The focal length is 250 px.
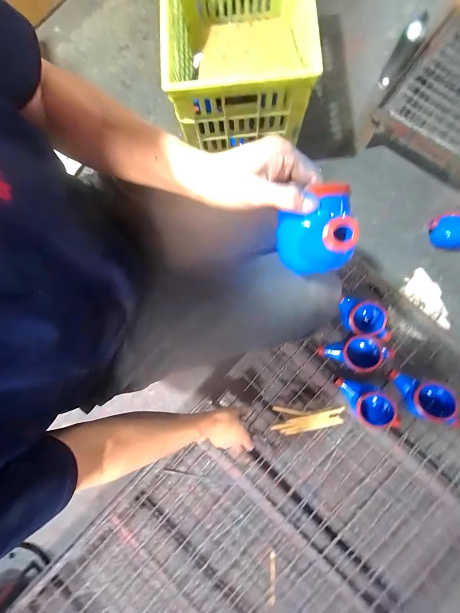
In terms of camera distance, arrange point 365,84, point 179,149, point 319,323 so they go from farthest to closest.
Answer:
point 365,84, point 319,323, point 179,149

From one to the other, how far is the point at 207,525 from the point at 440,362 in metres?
0.693

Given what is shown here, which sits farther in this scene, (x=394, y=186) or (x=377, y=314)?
(x=394, y=186)

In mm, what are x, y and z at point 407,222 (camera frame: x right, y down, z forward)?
(540, -258, 769)

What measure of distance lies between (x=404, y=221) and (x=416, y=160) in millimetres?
226

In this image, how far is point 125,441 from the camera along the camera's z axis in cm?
37.4

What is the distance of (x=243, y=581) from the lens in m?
0.625

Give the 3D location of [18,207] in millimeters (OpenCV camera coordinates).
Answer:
(-156, -73, 185)

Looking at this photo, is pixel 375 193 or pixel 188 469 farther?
pixel 375 193

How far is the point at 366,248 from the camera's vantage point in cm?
77.1

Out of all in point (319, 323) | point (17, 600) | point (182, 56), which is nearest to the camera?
point (319, 323)

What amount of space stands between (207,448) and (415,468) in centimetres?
49.4

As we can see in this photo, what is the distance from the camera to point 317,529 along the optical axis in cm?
61.7

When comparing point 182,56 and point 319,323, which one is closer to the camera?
point 319,323

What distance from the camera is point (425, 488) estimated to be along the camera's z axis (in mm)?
586

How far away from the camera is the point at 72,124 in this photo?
10.33 inches

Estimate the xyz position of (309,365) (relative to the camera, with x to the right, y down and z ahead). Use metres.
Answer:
(0.205, 0.150, 0.648)

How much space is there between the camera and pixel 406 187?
77.7 centimetres

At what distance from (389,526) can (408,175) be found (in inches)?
38.34

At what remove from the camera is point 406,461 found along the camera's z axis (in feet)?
1.934

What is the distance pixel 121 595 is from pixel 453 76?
5.288ft

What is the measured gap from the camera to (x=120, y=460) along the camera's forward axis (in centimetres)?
36.5

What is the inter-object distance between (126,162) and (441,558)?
1007 mm
